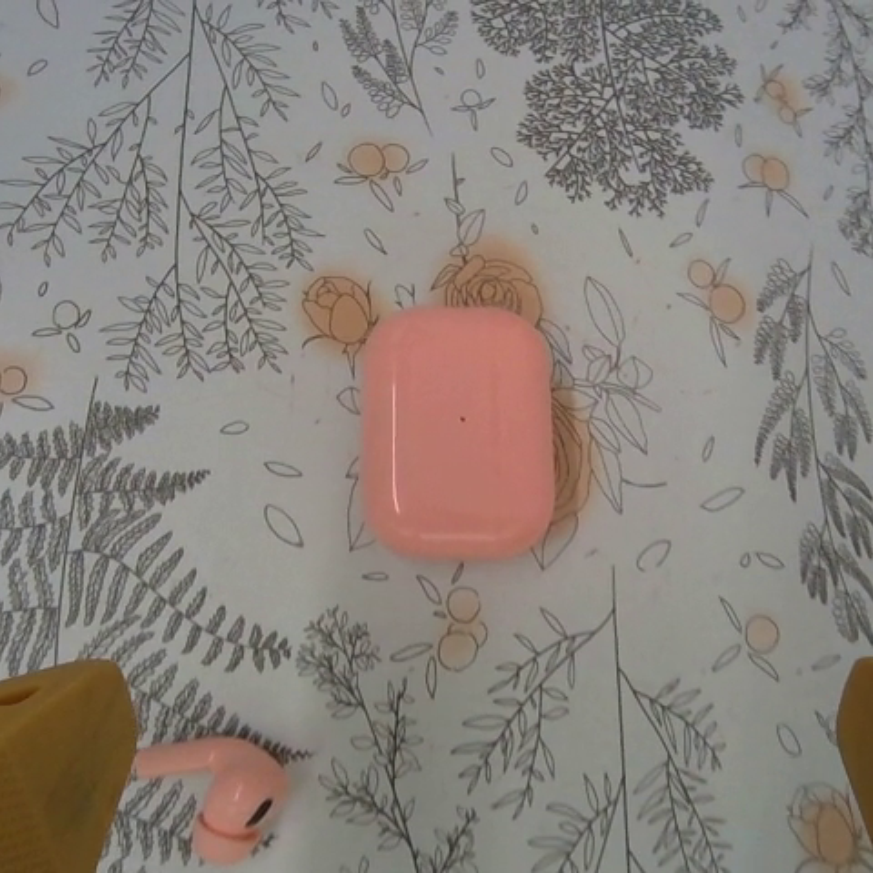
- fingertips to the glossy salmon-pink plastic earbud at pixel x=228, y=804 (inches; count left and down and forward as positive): [2.0, 2.2, 1.0]
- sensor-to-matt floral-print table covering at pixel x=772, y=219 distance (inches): 8.3
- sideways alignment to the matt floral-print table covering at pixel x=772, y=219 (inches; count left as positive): -3.4
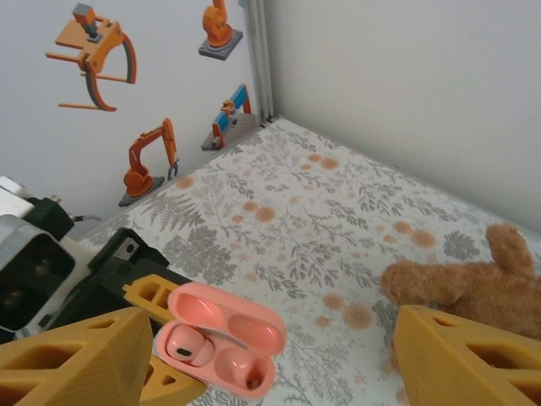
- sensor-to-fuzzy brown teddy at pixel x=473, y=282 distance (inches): 16.9
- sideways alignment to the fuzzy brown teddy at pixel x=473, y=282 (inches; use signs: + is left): -10.3
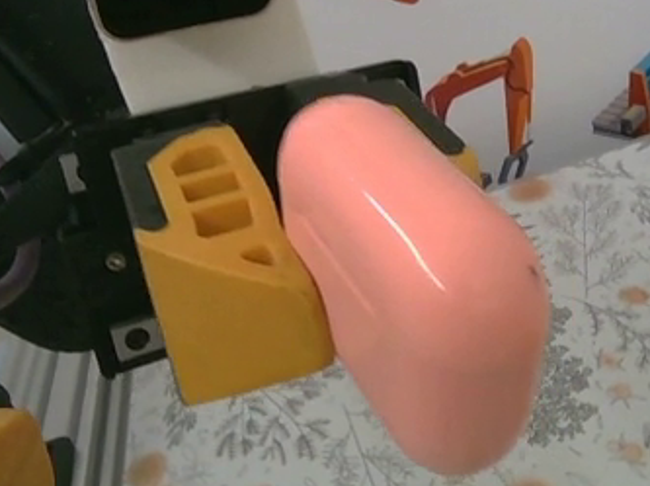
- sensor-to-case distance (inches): 3.8
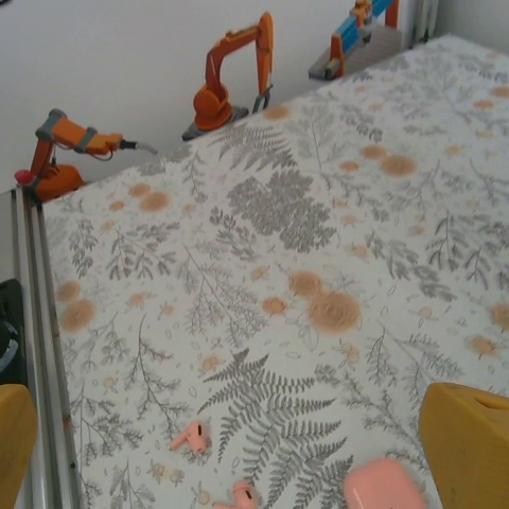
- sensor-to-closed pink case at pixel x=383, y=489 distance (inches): 10.5
